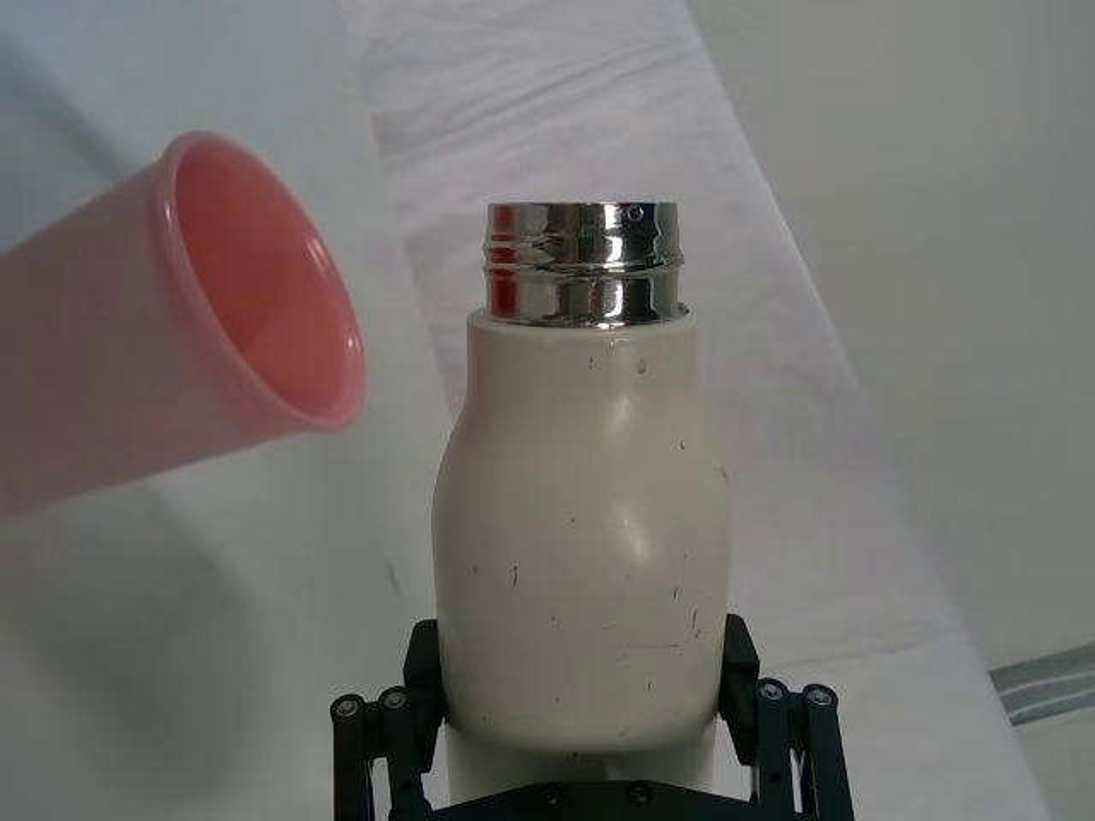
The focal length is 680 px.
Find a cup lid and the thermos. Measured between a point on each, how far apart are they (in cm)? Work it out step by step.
Cup lid: pixel (180, 315), depth ≈ 11.7 cm
Thermos: pixel (585, 539), depth ≈ 12.7 cm
Difference in the image plane ≈ 8.2 cm
Depth difference = 12.7 − 11.7 = 1.0 cm
Straight-line distance = √(difference in the image plane² + depth difference²) = √(8.2² + 1.0²) = 8.3 cm
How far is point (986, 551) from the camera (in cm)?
68.8
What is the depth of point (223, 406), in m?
0.13
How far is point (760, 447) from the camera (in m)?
0.52
